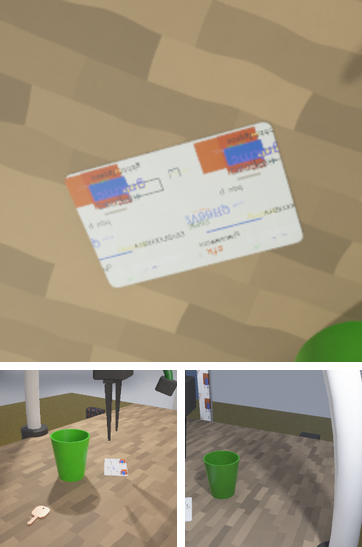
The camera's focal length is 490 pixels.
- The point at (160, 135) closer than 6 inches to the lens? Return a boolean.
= False
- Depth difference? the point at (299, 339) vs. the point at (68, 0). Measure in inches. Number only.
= 1.5
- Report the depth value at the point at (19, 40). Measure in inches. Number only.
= 7.6
